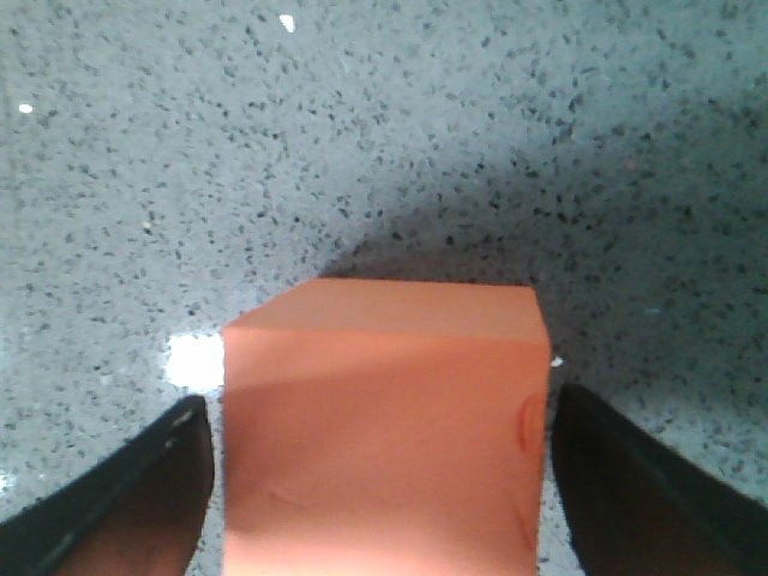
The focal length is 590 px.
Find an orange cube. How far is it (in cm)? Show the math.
Position in the image: (385, 401)
Edge pixels: (226, 427), (543, 427)
Span in the image = 543 - 226 = 317 px
Actual span ≈ 6.0 cm
Distance from the camera = focal length × actual span / span in the image = 590 × 6.0 / 317 = 11.2 cm
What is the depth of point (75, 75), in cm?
17.5
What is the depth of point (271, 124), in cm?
16.6
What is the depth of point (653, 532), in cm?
8.0
